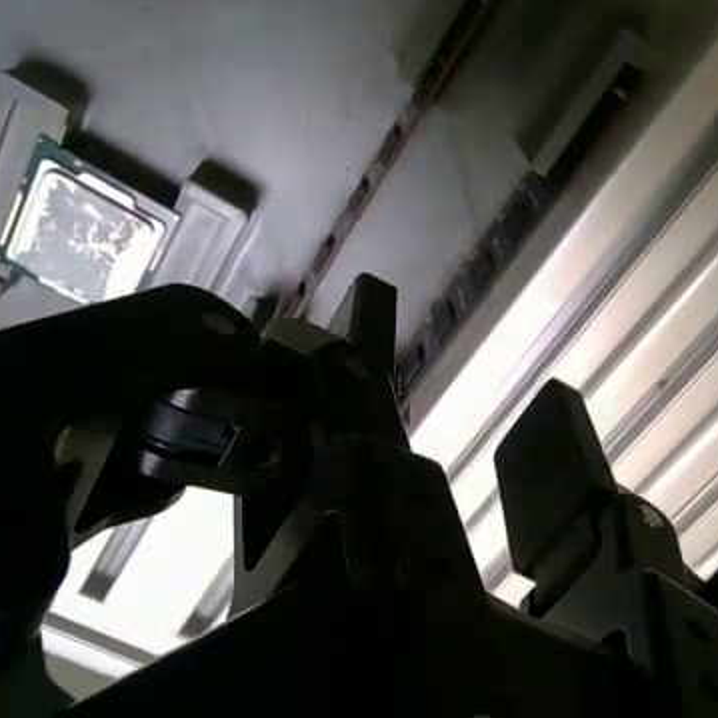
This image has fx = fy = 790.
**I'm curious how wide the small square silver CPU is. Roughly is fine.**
4 cm

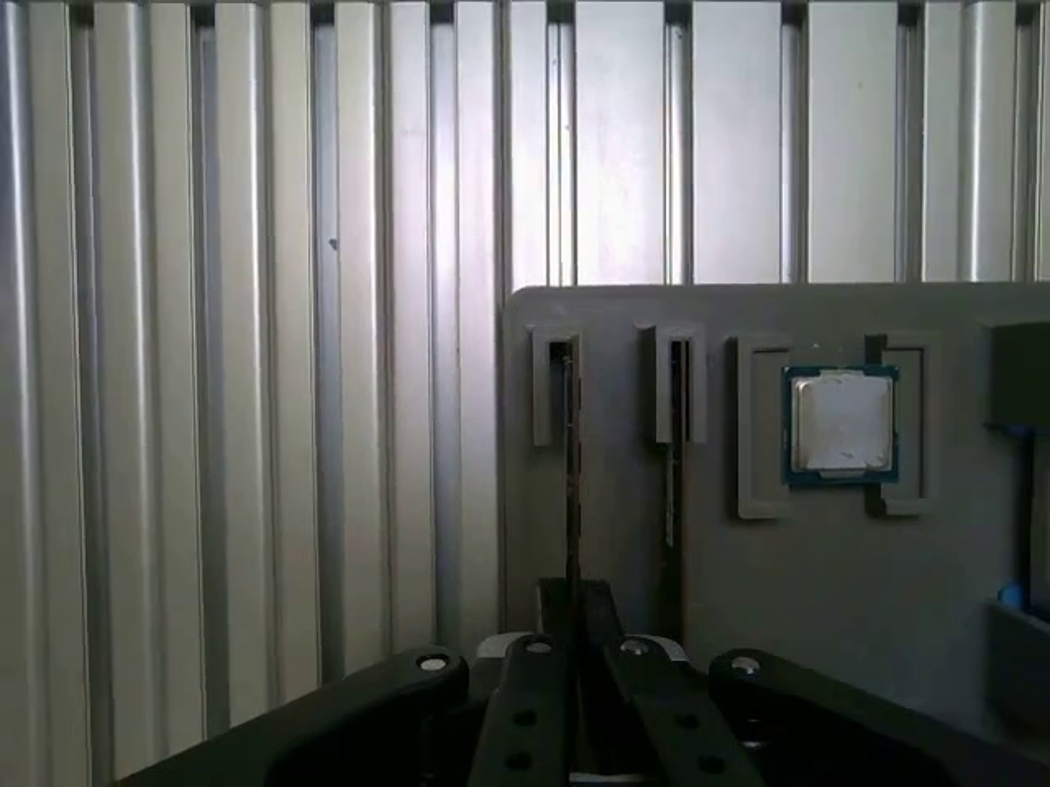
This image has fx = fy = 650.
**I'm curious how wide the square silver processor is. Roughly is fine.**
3 cm

